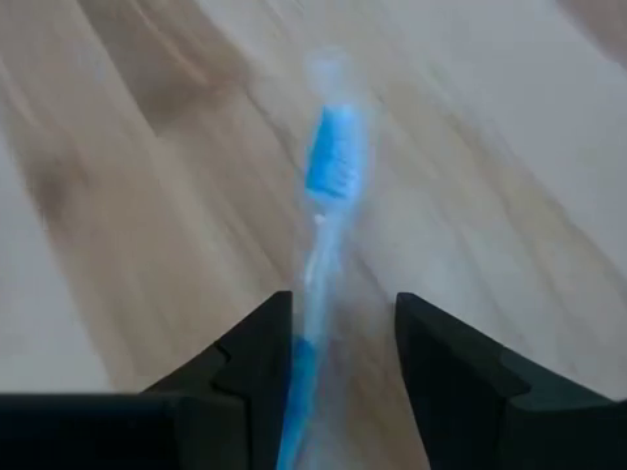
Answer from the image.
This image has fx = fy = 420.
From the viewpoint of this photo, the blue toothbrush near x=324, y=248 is 120 mm away.
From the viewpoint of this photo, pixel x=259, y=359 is 69 mm away.
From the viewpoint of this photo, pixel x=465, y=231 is 118 mm away.
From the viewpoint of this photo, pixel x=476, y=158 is 124 mm away.
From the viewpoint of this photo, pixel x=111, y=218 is 128 mm away.
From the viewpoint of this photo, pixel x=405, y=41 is 137 mm away.
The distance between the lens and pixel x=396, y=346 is 111 mm.
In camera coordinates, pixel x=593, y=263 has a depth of 113 mm.
